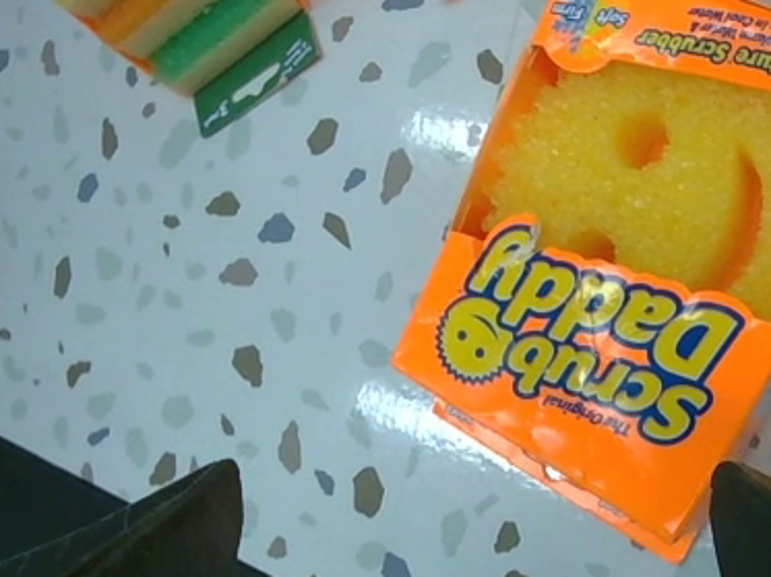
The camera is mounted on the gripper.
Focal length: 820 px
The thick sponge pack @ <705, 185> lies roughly 11 cm from the fingertips.
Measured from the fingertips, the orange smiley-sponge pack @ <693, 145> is 12 cm away.
